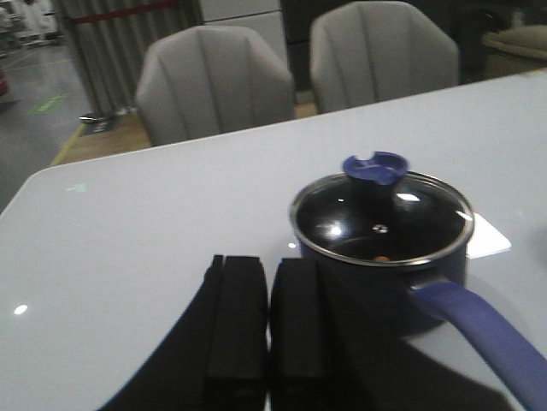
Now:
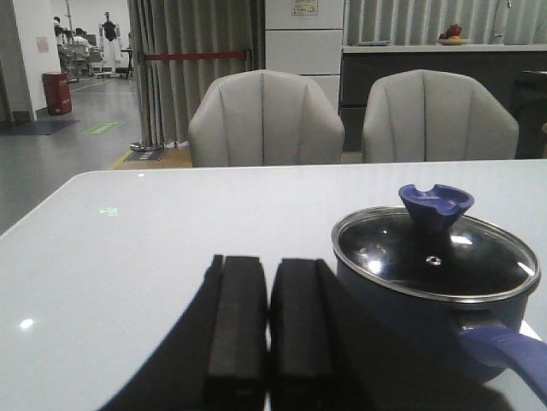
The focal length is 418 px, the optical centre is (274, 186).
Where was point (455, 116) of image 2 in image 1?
[397, 46]
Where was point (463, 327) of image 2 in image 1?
[412, 287]
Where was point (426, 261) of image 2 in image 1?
[374, 230]
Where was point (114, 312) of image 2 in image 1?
[102, 319]
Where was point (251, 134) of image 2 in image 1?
[201, 97]
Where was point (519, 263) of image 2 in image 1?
[457, 211]
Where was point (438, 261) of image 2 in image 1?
[384, 229]
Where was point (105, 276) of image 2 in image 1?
[85, 284]
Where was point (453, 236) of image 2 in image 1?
[396, 200]
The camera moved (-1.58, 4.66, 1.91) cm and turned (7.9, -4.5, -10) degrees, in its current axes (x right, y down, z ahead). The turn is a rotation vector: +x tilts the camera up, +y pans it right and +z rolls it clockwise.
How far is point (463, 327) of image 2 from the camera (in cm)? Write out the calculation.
Match in image 1: (412, 287)
Lens distortion: small
With the camera's turn undone = (412, 287) rotated by (-7.9, 4.5, 10) degrees = (431, 382)
Shift in y = 382 − 327 = 55 px
Pixels from centre = 382 − 186 = 196 px
Depth = (focal length × move down − pixels from centre × move ahead) / shift = (418 × 4.66 − 196 × 1.91) / 55 = (1947.88 − 374.36) / 55 = 1573.52 / 55 = 28.6 cm
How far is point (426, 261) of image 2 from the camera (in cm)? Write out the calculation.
Match in image 1: (374, 230)
Lens distortion: small
With the camera's turn undone = (374, 230) rotated by (-7.9, 4.5, 10) degrees = (398, 312)
Shift in y = 312 − 261 = 51 px
Pixels from centre = 312 − 186 = 126 px
Depth = (focal length × move down − pixels from centre × move ahead) / shift = (418 × 4.66 − 126 × 1.91) / 51 = (1947.88 − 240.66) / 51 = 1707.22 / 51 = 33.5 cm
